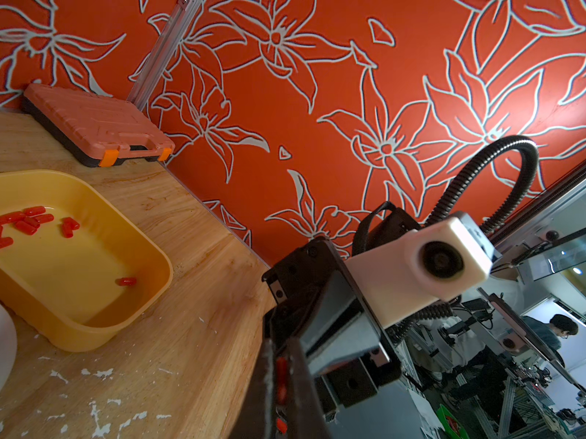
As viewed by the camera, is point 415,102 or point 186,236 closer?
point 186,236

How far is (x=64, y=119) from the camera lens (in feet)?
1.52

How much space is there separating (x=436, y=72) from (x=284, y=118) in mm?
391

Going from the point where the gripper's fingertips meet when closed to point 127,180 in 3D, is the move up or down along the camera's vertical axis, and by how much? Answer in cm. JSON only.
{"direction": "up", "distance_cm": 13.3}

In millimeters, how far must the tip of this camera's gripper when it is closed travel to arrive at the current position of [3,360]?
248

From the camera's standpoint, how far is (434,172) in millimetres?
681

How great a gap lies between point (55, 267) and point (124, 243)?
88 millimetres

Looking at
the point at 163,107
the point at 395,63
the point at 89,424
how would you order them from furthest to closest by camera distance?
1. the point at 163,107
2. the point at 395,63
3. the point at 89,424

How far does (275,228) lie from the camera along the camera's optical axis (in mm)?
797

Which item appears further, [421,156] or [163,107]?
[163,107]

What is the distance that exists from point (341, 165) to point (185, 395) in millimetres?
601

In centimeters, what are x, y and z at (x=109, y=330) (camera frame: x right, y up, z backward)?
(-20.6, -11.6, -26.8)

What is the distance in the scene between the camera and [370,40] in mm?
618

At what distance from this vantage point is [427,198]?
2.304 feet

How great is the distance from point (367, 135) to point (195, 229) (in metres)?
0.51

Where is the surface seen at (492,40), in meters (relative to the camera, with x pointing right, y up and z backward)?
(0.461, 0.390, -0.585)

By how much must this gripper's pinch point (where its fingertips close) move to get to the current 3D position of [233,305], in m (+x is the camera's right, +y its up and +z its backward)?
(-0.124, -0.125, -0.431)

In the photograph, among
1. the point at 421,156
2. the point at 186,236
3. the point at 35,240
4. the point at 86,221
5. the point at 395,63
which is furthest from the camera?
the point at 421,156

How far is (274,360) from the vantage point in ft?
0.28

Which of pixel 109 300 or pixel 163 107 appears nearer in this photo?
pixel 109 300

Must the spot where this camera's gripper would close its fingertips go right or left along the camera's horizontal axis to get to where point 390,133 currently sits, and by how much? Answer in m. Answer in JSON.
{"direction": "right", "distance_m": 0.264}

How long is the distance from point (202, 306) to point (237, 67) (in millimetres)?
600

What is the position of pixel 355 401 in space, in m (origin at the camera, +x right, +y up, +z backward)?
(0.034, -0.093, -0.139)

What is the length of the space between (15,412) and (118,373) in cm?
9.0

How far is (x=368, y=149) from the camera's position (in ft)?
2.26

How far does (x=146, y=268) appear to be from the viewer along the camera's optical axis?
15.63 inches

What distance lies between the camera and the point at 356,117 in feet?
2.20
